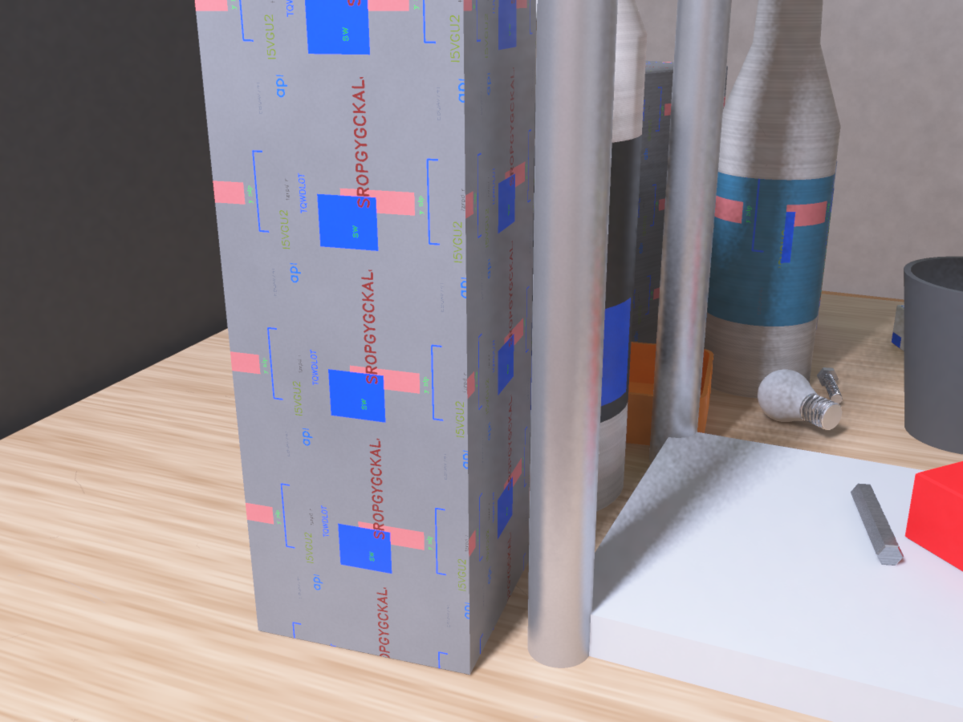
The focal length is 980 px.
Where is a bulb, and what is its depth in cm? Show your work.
Pixel: (796, 400)
Endpoints: (758, 391), (839, 405)
Size in pixels = √((839 - 758)² + (405 - 391)²) = 82 px
Physical size ≈ 3.9 cm
Distance = focal length · physical size / size in pixels = 980 · 3.9 / 82 = 46.6 cm
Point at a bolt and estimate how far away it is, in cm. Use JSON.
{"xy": [830, 383], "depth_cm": 51.5}
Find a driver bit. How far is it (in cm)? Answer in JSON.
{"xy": [876, 525], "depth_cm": 34.6}
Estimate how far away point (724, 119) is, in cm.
48.9
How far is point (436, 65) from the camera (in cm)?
24.4
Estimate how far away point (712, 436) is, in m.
0.434
